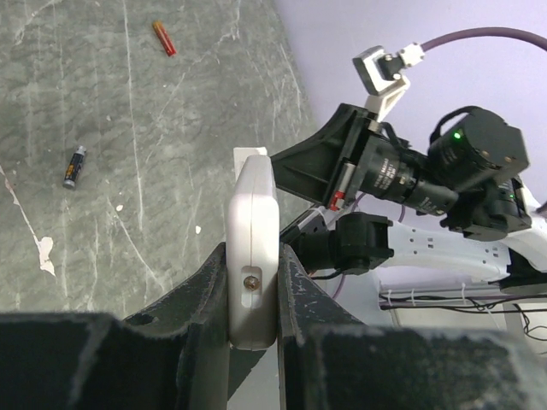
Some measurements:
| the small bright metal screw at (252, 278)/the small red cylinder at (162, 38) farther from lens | The small red cylinder. |
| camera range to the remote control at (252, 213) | 11.0 cm. |
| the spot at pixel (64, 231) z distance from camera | 32.5 cm. |
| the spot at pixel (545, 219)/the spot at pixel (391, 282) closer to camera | The spot at pixel (545, 219). |
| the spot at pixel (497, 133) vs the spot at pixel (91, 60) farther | The spot at pixel (91, 60). |
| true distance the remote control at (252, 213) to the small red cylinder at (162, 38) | 43.0 cm. |
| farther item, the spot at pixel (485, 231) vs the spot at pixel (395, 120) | The spot at pixel (395, 120). |
